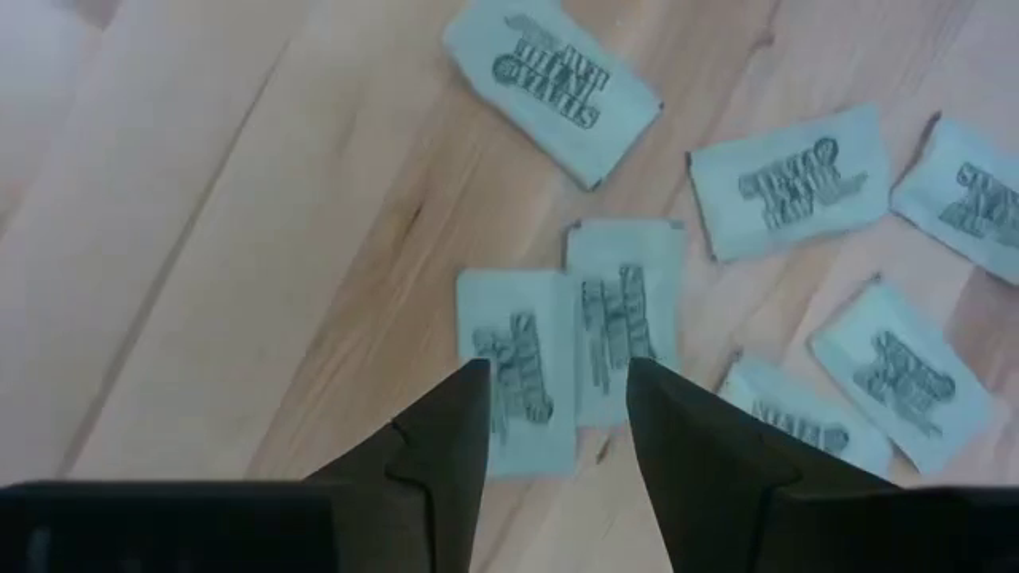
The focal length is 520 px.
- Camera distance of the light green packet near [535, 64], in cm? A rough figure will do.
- 15 centimeters
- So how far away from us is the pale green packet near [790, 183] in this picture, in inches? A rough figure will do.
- 6 inches
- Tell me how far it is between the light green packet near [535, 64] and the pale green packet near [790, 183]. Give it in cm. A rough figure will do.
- 8 centimeters
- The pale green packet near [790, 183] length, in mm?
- 62 millimeters
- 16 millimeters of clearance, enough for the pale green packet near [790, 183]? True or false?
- False
